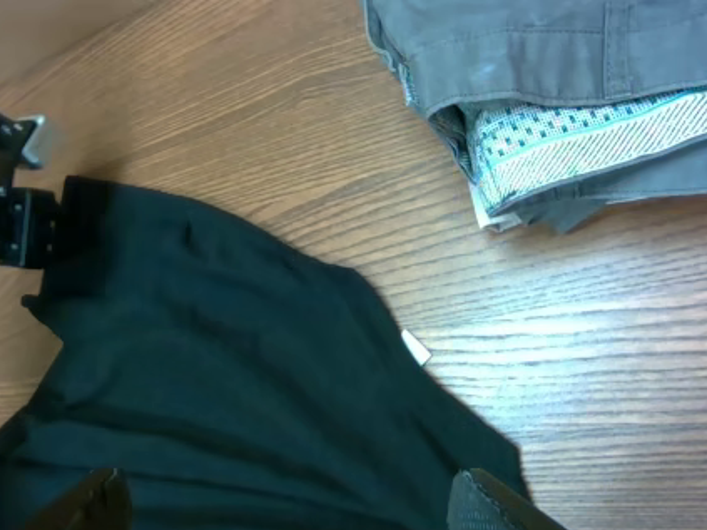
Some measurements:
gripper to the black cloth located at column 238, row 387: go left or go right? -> Left
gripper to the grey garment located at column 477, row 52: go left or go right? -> Right
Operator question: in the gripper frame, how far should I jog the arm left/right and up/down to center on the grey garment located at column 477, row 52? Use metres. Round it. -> 0.09 m to the right / 0.07 m up
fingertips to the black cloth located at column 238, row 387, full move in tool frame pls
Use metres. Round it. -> 0.04 m to the left / 0.17 m down / 0.29 m forward
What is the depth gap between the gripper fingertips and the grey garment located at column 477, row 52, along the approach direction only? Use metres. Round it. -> 0.21 m
